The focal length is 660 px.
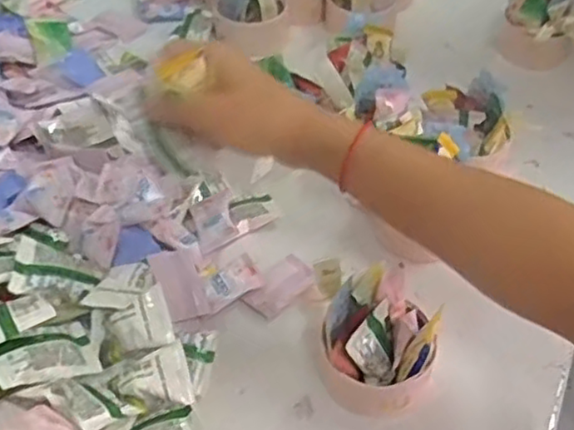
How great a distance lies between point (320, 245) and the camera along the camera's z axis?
1.937ft

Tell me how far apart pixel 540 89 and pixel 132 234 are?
48.5 centimetres

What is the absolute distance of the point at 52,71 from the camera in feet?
2.359

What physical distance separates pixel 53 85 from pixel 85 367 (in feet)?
1.038

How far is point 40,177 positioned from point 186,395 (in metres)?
0.246

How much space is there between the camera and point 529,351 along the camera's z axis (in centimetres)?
49.3

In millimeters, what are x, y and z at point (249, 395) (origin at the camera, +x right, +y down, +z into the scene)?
(-27, 131, 478)

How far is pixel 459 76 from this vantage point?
2.531 feet

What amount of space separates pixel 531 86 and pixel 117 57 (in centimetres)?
45.9

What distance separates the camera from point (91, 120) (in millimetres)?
635

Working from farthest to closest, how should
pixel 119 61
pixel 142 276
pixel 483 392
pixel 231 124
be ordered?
pixel 119 61, pixel 142 276, pixel 483 392, pixel 231 124

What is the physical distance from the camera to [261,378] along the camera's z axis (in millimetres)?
486

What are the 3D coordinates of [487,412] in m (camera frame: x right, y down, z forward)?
(0.148, 0.146, 0.461)

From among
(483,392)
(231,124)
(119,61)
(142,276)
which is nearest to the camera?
(231,124)

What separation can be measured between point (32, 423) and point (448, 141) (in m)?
0.374

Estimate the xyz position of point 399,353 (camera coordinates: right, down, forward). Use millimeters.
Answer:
(78, 97, 447)

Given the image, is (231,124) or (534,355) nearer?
(231,124)

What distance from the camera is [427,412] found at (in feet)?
1.517

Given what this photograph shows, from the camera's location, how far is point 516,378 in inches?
18.83

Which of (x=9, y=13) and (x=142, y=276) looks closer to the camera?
(x=142, y=276)

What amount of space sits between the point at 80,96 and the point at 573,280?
512 mm

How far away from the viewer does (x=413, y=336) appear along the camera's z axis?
44.6 centimetres

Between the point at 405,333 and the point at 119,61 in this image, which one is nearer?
the point at 405,333
